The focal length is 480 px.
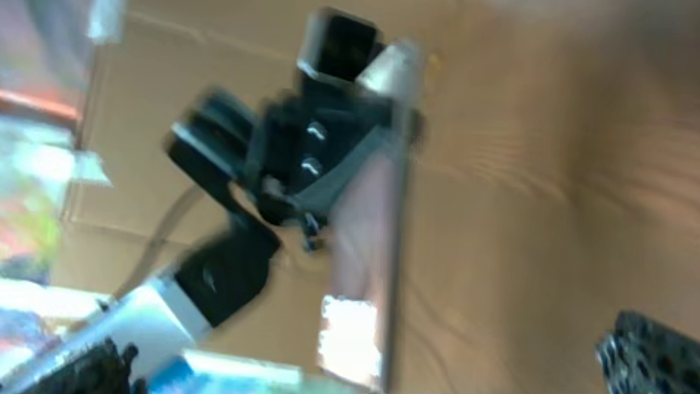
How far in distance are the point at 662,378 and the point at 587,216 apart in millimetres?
365

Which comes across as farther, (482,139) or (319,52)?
(482,139)

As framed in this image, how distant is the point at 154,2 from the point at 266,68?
217 mm

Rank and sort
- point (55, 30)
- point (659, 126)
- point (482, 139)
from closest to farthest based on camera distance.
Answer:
point (659, 126) → point (482, 139) → point (55, 30)

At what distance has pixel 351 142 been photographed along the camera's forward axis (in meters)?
0.242

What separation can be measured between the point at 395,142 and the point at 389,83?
0.029 m

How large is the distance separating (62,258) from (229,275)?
2.228ft

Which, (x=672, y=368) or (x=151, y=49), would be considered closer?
(x=672, y=368)

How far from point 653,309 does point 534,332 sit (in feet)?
0.436

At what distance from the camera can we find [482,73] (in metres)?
0.686

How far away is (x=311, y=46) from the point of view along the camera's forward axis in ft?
0.999

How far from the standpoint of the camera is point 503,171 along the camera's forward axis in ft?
1.862

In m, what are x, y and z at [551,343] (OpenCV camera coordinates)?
(0.175, 0.126, 0.415)

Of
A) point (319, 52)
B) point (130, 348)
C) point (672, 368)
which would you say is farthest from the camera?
point (130, 348)

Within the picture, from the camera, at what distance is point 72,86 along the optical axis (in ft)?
2.698

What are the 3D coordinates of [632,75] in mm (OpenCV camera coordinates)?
(232, -99, 389)

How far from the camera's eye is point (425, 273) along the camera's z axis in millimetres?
722

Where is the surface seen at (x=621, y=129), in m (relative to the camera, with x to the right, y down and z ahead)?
(0.223, -0.056, 0.391)

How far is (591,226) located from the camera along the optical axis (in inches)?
15.68

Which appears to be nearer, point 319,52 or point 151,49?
point 319,52

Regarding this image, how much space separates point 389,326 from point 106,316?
0.763 ft

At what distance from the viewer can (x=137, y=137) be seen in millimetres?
840

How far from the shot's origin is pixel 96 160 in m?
0.837
